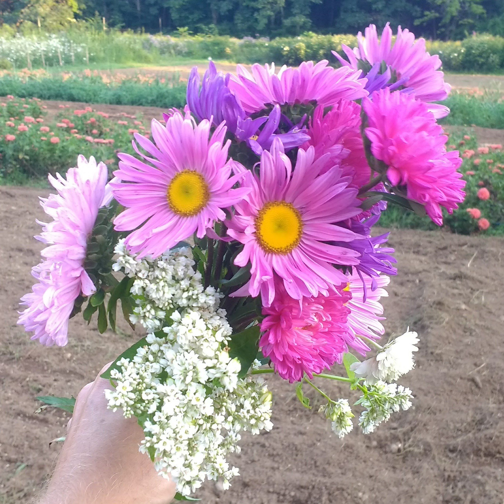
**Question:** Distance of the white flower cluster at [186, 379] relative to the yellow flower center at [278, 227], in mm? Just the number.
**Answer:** 99

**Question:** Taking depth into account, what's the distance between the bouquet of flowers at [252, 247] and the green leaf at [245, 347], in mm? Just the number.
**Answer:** 83

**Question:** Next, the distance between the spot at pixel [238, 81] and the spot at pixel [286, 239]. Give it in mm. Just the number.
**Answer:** 97

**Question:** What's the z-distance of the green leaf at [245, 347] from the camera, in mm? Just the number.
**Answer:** 476

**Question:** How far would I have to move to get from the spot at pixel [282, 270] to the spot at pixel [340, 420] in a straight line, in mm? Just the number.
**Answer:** 148

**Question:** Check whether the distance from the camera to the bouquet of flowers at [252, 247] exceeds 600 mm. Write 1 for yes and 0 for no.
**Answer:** 0

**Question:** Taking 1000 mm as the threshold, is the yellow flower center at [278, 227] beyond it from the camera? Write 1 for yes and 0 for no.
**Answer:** 0

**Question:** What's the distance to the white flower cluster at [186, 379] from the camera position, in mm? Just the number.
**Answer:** 427

